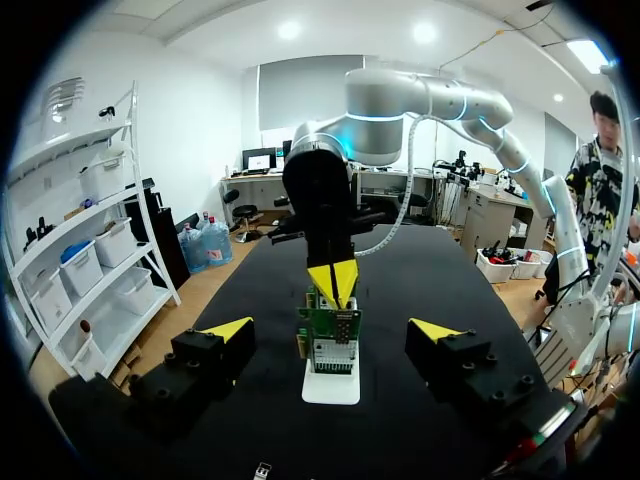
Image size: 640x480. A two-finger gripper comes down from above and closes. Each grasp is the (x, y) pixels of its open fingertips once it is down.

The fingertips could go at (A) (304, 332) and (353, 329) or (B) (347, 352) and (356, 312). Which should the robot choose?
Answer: B

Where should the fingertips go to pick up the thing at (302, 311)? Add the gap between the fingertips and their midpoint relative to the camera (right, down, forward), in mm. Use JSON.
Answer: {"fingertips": [[290, 321], [370, 334]], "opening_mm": 86, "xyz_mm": [-1, 88, 208]}

